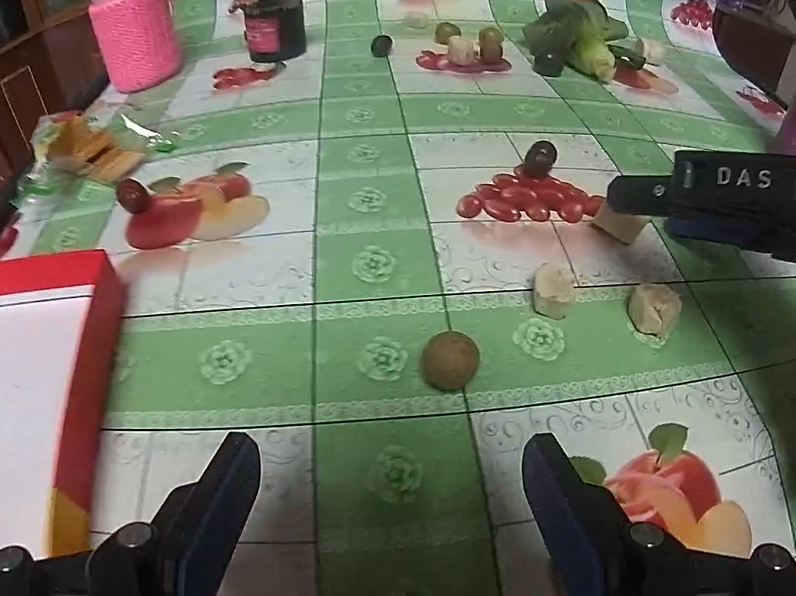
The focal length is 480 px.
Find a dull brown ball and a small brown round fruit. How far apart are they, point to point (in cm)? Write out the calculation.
Dull brown ball: pixel (449, 359), depth ≈ 17.0 cm
Small brown round fruit: pixel (132, 195), depth ≈ 24.6 cm
Difference in the image plane ≈ 19.4 cm
Depth difference = 24.6 − 17.0 = 7.6 cm
Straight-line distance = √(difference in the image plane² + depth difference²) = √(19.4² + 7.6²) = 20.8 cm
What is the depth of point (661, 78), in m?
0.401
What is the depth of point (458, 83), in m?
0.351
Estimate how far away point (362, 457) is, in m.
0.164
